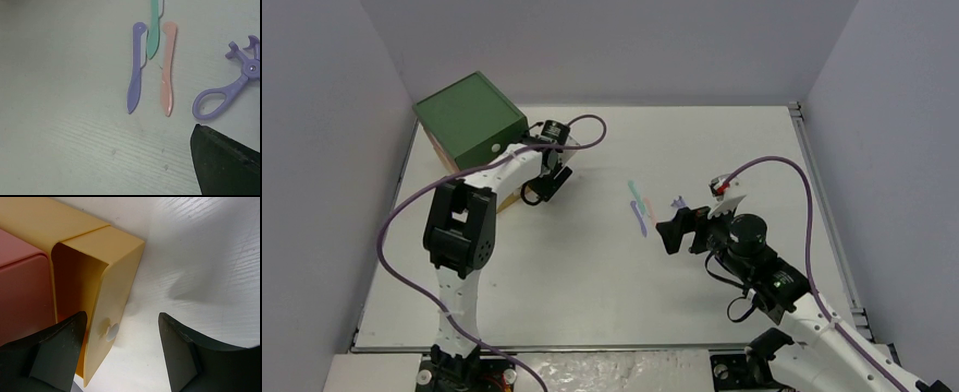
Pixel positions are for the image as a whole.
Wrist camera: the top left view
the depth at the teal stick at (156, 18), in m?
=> 0.374 meters
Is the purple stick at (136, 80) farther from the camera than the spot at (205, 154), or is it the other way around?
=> the purple stick at (136, 80)
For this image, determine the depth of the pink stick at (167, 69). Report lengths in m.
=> 0.349 meters
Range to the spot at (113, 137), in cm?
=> 33.7 centimeters
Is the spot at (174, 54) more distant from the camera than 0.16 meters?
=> yes
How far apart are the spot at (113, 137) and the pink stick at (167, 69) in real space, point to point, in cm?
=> 8.8 centimeters
